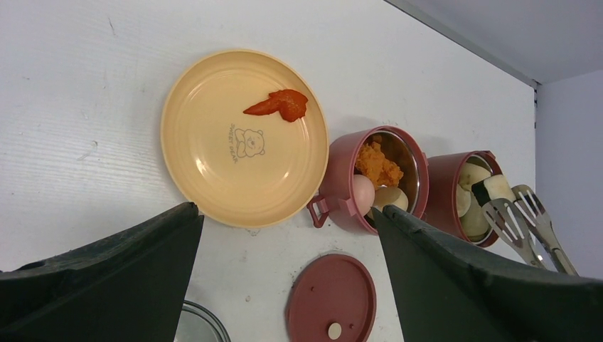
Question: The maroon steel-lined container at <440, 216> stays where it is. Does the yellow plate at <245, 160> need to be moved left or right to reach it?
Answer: right

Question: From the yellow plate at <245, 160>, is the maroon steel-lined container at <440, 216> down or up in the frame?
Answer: down

